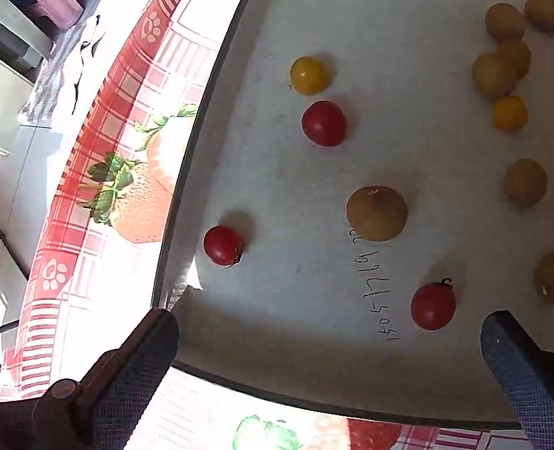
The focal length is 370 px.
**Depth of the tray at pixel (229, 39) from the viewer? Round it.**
18 cm

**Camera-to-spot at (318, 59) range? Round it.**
20 cm

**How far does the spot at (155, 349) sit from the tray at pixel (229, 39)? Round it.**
16 cm

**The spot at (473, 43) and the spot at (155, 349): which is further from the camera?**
the spot at (473, 43)

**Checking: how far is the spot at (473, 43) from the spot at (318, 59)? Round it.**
10 cm

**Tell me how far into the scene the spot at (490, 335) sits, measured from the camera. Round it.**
9 cm

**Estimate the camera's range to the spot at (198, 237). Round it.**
20 cm

